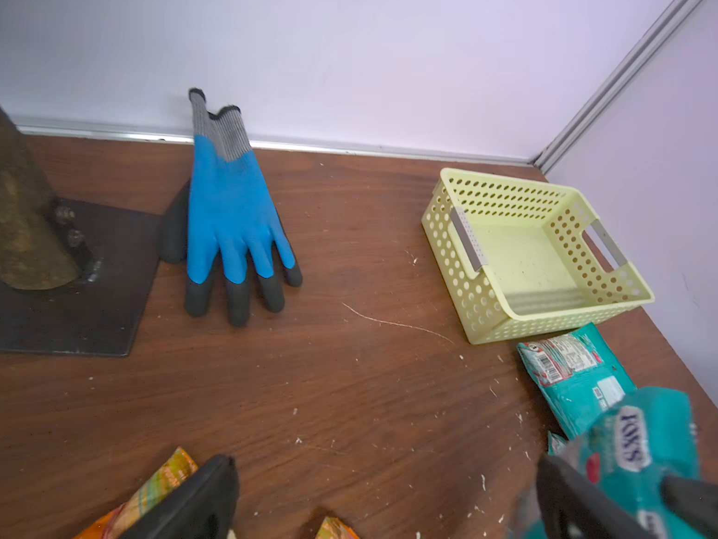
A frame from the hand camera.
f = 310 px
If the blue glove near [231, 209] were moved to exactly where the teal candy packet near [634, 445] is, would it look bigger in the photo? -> Yes.
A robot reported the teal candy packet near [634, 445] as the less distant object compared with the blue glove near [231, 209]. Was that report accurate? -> Yes.
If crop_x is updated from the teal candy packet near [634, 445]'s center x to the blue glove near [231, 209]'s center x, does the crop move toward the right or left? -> Left.
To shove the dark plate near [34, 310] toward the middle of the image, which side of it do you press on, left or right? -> Left.
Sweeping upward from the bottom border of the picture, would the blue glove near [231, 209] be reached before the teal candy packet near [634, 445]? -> No.
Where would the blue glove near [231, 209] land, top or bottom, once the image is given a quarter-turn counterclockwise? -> Bottom.
